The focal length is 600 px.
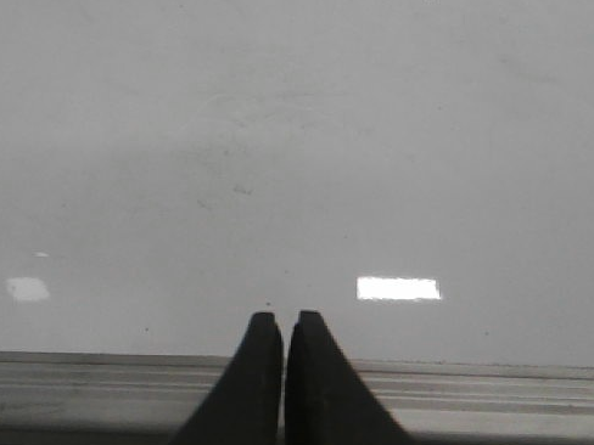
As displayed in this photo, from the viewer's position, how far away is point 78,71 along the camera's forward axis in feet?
0.579

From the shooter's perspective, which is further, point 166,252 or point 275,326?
point 166,252

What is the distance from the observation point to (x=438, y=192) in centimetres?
17.2

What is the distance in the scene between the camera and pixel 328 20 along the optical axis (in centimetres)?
17.4

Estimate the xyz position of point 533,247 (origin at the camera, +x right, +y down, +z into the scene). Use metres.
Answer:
(0.066, 0.007, 0.170)

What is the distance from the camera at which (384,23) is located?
6.83 inches

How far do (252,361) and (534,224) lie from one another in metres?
0.109

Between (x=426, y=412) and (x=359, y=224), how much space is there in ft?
0.179

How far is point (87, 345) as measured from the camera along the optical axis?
176 millimetres

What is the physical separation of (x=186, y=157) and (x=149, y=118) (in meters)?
0.016

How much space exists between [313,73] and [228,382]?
11.1cm

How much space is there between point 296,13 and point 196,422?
0.131 m

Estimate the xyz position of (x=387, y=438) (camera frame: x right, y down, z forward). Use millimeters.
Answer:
(11, 26, 76)

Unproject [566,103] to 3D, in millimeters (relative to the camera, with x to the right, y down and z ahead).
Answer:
(76, -34, 170)

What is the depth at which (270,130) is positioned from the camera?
6.86 inches

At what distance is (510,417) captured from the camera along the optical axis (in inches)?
6.64

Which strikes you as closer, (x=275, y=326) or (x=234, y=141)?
(x=275, y=326)

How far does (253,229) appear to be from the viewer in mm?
174

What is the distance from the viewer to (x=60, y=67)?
6.95 inches
